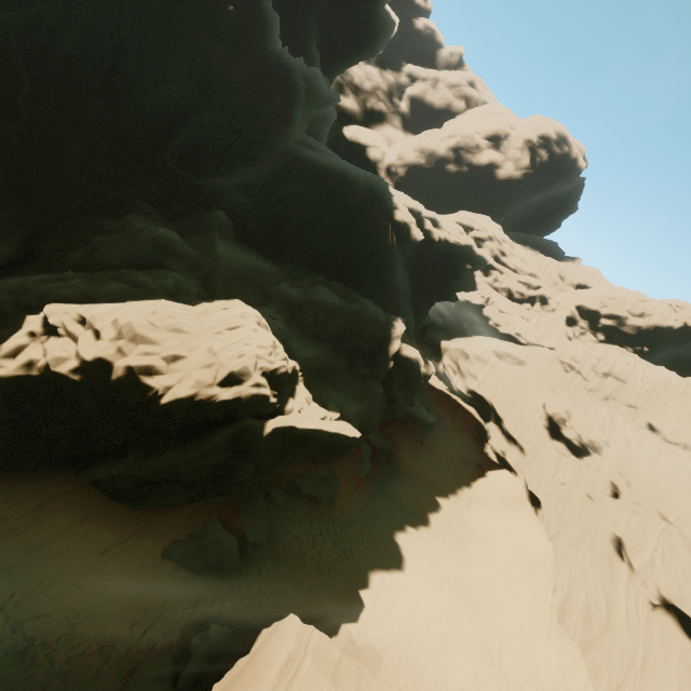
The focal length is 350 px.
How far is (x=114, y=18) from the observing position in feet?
55.1

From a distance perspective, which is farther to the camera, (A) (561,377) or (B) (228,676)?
(A) (561,377)

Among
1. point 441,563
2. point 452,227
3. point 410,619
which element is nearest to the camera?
point 410,619

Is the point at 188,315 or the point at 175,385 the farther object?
the point at 188,315

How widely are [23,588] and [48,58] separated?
23.0 meters

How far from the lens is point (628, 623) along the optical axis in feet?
73.2

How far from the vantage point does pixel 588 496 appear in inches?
1247

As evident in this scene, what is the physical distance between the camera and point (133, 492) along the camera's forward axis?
45.3 ft

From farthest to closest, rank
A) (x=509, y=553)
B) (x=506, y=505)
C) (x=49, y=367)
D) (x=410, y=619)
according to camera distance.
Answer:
(x=506, y=505), (x=509, y=553), (x=410, y=619), (x=49, y=367)

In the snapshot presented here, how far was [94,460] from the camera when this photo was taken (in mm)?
14250

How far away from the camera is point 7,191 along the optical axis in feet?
62.3

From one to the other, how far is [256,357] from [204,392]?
286 cm

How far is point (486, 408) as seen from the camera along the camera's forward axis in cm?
4503

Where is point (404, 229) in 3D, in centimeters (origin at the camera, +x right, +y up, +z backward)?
(560, 1105, -3291)

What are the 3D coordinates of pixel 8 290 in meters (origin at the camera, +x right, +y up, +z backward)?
(-14.12, 2.28, -14.46)

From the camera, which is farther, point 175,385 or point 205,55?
point 205,55

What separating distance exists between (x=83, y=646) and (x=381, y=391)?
19.5 meters

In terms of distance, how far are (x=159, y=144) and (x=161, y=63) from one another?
4.48 meters

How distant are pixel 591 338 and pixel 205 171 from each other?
2290 inches

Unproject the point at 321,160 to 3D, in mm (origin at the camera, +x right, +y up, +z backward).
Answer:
(-1907, 14537, -27125)

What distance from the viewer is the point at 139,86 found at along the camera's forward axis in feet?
62.6

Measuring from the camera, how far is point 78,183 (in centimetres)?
2070

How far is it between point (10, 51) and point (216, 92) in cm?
983
